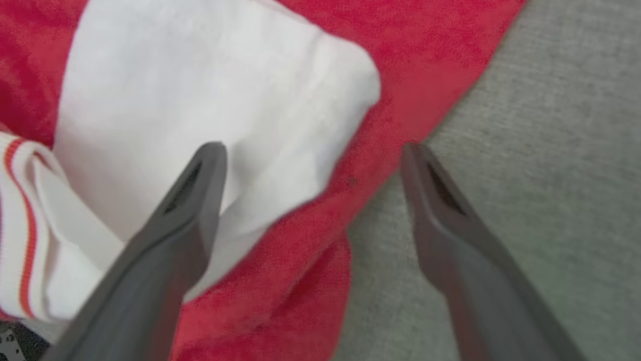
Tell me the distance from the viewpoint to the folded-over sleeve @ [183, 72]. Approx. 11.9 cm.
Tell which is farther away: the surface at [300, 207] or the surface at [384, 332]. The surface at [384, 332].
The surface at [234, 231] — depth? Approx. 11.7 cm.
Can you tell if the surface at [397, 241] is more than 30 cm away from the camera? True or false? False.
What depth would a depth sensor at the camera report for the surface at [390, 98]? Approx. 12.7 cm.
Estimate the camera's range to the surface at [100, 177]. Approx. 12.7 cm.
